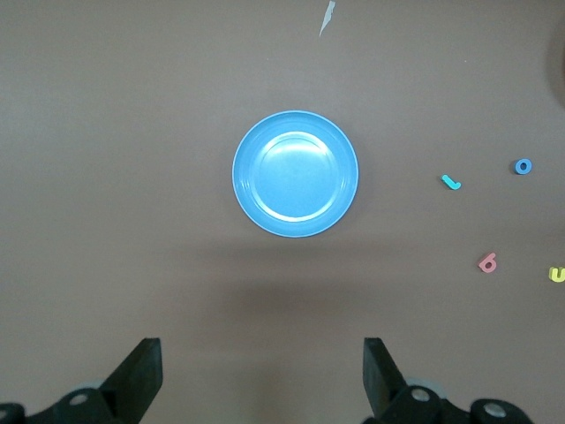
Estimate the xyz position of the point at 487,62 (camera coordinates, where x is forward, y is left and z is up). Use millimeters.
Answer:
(526, -314, 239)

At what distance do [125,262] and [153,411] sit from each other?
28.3cm

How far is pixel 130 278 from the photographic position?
0.590 m

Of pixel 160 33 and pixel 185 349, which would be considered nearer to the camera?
pixel 160 33

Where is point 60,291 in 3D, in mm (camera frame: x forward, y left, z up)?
(598, 396, -134)

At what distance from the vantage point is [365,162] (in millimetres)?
553

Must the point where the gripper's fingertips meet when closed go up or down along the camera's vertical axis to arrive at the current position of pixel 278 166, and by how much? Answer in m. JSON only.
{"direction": "up", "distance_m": 0.142}

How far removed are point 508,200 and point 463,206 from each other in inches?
2.84

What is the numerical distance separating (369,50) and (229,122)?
0.245m

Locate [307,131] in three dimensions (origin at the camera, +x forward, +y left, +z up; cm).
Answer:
(54.1, -3.5, 13.4)

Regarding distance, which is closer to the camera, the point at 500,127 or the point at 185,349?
the point at 500,127

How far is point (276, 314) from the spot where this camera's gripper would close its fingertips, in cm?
44.1

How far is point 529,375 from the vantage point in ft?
1.949

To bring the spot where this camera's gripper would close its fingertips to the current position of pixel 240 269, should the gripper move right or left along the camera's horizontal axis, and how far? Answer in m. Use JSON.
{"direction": "left", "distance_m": 0.066}

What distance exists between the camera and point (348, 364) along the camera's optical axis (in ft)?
1.968

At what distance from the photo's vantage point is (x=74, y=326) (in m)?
0.606

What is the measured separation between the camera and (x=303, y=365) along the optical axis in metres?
0.602

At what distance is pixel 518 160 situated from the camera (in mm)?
546

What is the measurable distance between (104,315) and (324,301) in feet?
1.274

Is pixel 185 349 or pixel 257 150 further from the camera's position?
pixel 185 349

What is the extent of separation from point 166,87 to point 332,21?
28.0 centimetres

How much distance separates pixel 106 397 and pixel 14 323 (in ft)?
2.193

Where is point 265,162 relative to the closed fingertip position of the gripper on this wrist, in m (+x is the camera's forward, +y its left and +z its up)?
(0.387, 0.022, 0.147)

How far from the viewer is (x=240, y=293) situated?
588mm

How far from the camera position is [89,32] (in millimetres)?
537
